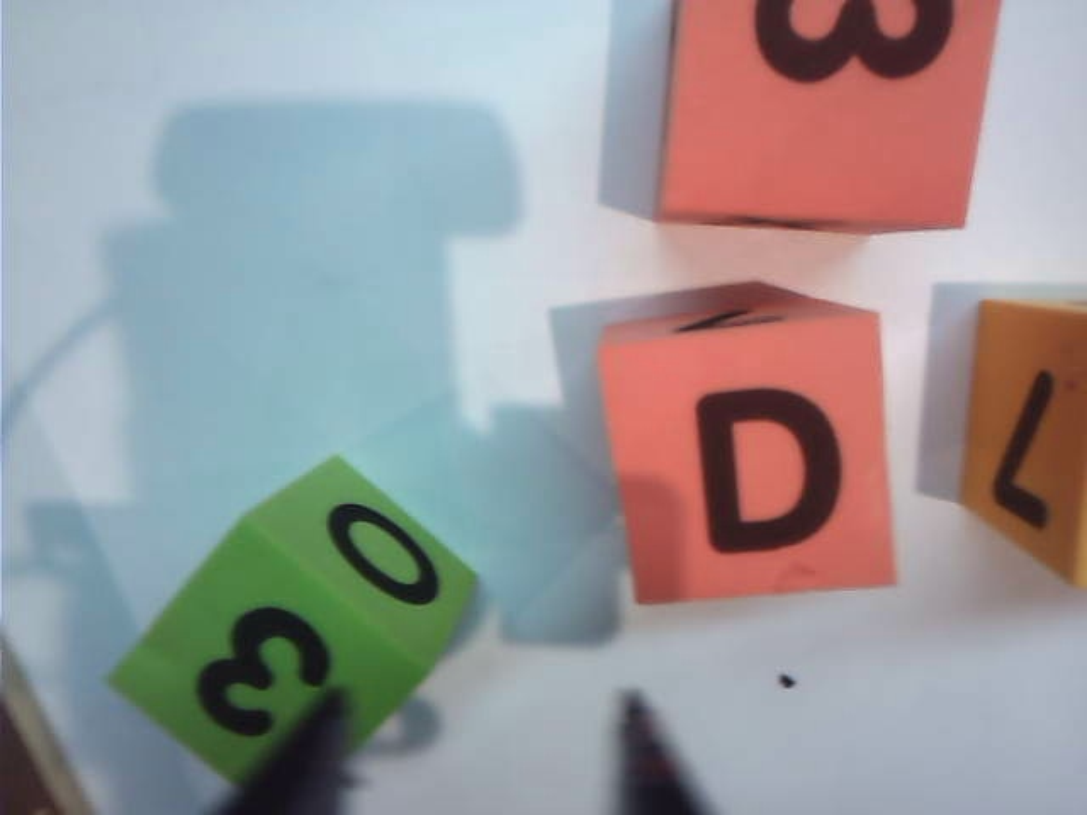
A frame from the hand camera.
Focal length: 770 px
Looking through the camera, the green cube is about 15.6 centimetres away.
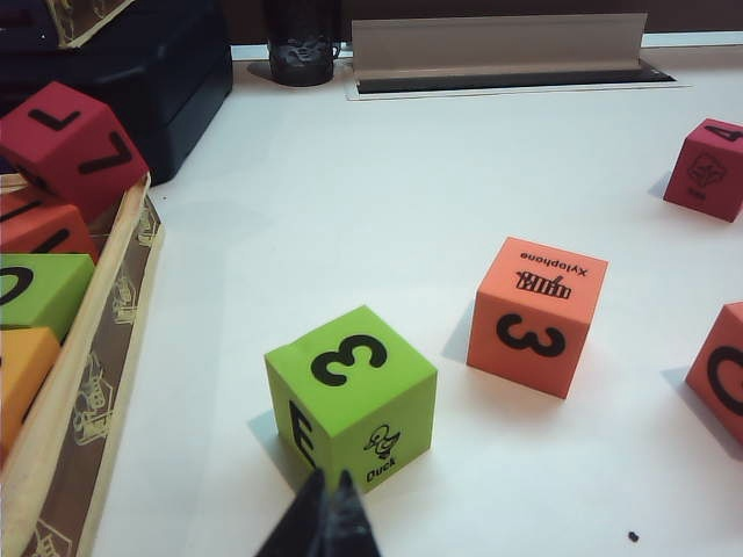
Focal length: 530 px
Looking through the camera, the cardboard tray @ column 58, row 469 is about 19.1 centimetres away.
